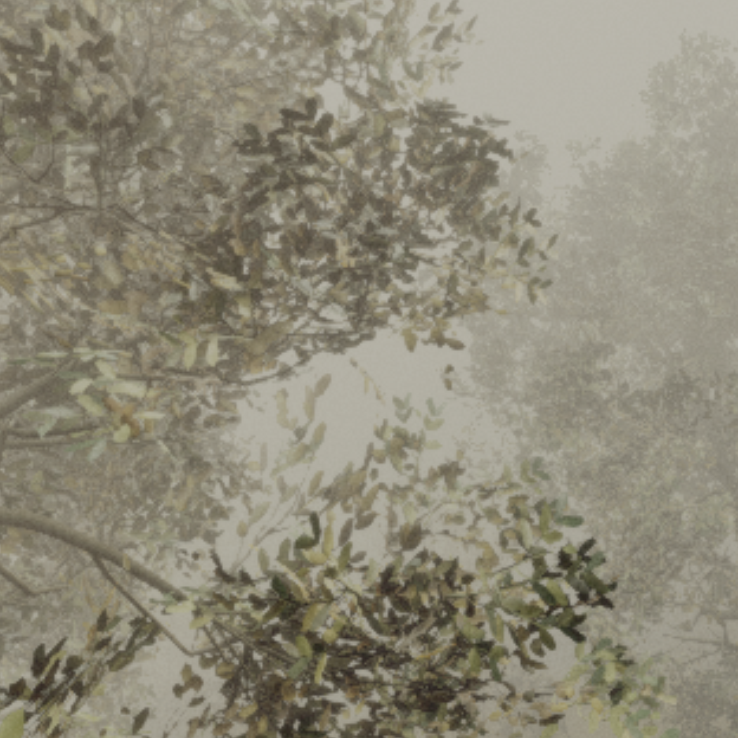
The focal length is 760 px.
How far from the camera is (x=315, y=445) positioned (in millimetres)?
7912

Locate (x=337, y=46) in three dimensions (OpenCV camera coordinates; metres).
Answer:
(-0.23, -2.51, 5.54)

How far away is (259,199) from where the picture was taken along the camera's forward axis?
189 inches

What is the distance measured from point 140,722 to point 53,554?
3.60 metres

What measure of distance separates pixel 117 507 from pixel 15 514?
2.03 metres

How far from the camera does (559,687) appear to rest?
18.0ft

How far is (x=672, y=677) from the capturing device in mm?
19718

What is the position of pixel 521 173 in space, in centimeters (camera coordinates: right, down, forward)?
(370, -477, 1736)

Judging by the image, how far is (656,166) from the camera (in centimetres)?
1403

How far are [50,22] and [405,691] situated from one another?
5.55 m

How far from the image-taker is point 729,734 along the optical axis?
1868 cm

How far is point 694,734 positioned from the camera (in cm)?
1998

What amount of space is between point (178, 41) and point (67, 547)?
228 inches

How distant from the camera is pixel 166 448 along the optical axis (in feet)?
23.0

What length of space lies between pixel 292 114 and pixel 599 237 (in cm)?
1377

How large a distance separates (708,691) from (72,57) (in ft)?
63.3

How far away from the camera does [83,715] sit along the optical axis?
6043mm

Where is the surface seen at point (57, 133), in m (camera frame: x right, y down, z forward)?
(-1.77, -1.39, 4.36)
